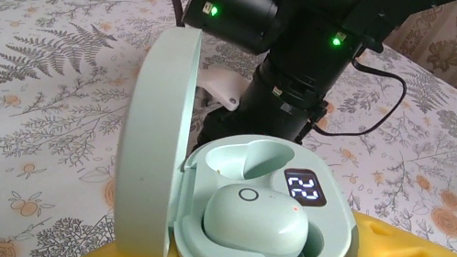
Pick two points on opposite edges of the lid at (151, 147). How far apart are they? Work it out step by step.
True span ~ 4.7 cm
Opposite edges: (134, 253), (172, 27)
Apparent span = sqrt((172 - 134)**2 + (253 - 27)**2) = 229 px
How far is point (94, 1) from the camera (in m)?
0.546
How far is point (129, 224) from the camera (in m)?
0.065
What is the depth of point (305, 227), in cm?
7.2
